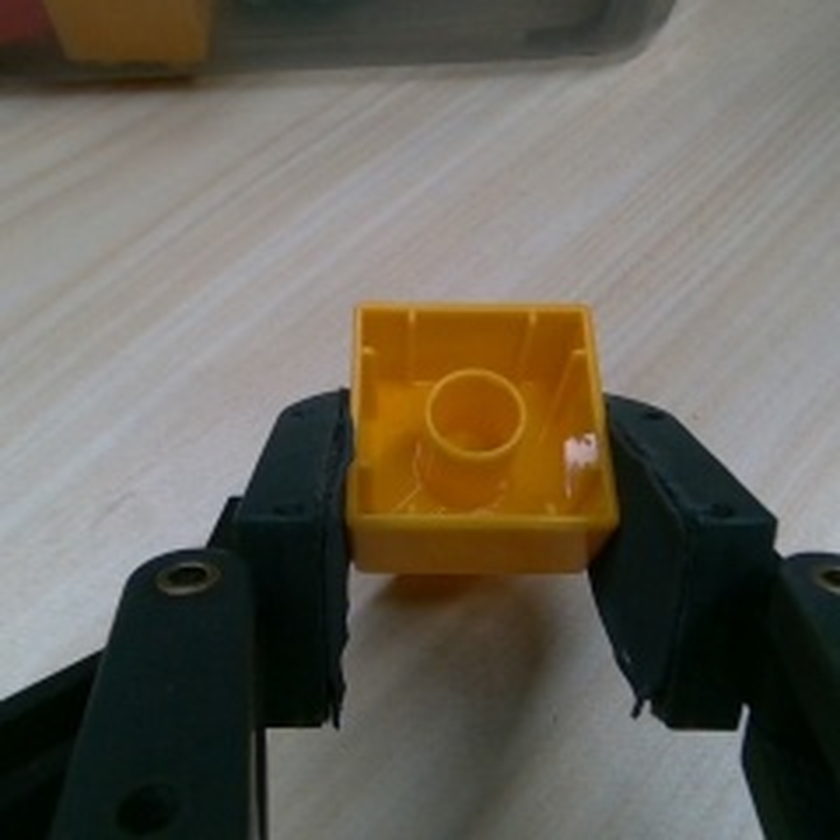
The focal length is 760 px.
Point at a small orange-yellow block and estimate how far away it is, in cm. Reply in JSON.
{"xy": [481, 495], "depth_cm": 9.7}
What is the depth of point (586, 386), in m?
0.10
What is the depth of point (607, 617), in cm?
9.2
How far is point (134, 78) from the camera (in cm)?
18.4
